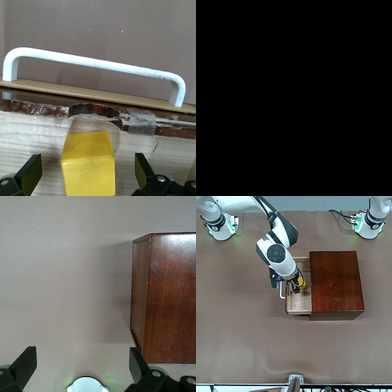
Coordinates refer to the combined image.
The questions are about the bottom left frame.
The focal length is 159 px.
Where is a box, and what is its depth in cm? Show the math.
Location: (181, 298)
Opposite edges: (176, 233), (176, 363)
Apparent size = 363 - 233 = 130 px
Actual size ~ 33.9 cm
Distance from the camera = focal length * actual size / apparent size = 159 * 33.9 / 130 = 41.5 cm
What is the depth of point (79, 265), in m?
0.59
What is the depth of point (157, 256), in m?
0.36
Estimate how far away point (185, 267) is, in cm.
36.7
